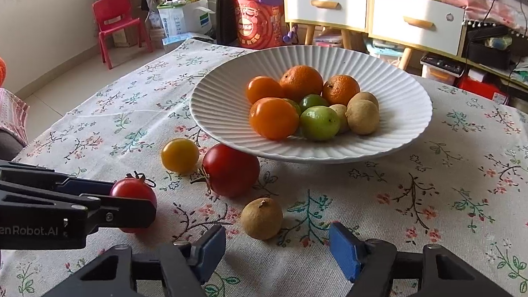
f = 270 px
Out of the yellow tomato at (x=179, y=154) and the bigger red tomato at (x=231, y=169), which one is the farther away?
The yellow tomato, by depth.

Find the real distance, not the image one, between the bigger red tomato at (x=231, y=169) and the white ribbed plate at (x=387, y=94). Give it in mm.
Looks like 168 millimeters.

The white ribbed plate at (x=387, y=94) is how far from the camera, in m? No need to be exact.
About 0.24 meters from the camera.

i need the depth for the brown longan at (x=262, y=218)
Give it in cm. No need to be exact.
Roughly 15 centimeters from the viewpoint.

